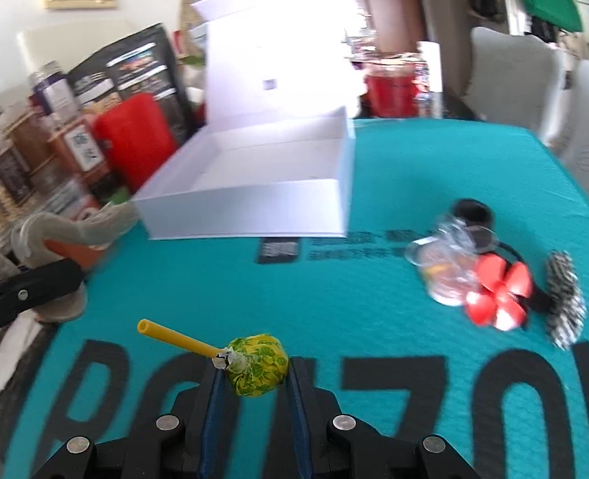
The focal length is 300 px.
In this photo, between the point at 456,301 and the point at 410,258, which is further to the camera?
the point at 410,258

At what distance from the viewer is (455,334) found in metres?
0.175

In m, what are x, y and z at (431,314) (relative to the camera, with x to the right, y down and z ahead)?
(0.097, 0.048, 0.190)

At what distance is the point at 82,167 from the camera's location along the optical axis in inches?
12.07

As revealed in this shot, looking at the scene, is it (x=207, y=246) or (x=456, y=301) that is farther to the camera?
(x=207, y=246)

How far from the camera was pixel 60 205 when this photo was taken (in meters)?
0.248

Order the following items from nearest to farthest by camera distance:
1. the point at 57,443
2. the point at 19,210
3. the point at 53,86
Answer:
the point at 57,443 → the point at 19,210 → the point at 53,86

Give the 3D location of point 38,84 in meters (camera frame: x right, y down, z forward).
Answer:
(-0.367, -0.262, 0.287)

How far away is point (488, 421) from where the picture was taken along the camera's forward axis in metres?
0.126

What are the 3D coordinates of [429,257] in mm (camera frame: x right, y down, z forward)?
(103, 10, 213)

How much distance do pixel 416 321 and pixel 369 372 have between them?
0.050m

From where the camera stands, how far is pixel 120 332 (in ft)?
0.743

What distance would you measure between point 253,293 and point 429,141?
1.062ft

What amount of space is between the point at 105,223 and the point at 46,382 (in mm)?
197

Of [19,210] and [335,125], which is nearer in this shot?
[19,210]

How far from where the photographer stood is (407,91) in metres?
0.428

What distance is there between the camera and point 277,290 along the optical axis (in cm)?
23.3

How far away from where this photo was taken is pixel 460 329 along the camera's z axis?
0.176 meters

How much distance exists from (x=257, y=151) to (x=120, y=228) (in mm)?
317

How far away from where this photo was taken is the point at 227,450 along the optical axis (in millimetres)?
141

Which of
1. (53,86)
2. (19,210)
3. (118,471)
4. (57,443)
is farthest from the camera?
(53,86)

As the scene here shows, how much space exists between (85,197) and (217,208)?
0.162 meters

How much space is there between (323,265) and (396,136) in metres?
0.268
